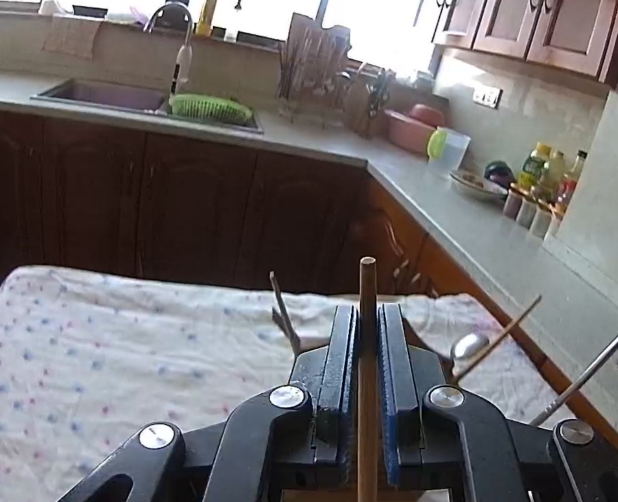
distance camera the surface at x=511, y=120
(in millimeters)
1449 mm
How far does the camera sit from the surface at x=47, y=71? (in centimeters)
143 cm
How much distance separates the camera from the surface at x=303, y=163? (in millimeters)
1331 mm
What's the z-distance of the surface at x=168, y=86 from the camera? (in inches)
62 in
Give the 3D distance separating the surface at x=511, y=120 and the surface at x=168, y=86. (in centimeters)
138 cm
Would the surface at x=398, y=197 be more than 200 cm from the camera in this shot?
No
